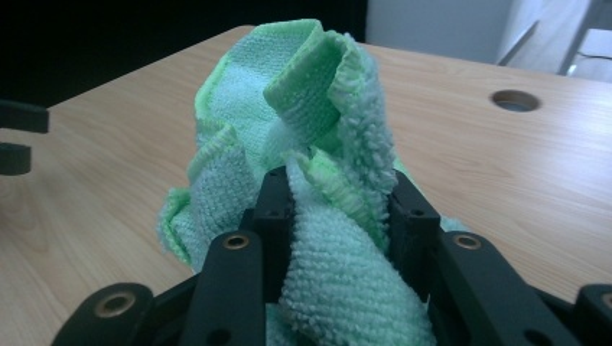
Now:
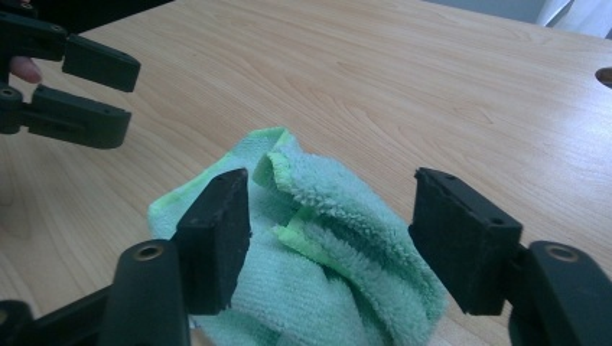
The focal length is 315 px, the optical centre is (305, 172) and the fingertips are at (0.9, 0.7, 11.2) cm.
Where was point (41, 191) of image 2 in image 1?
[52, 215]
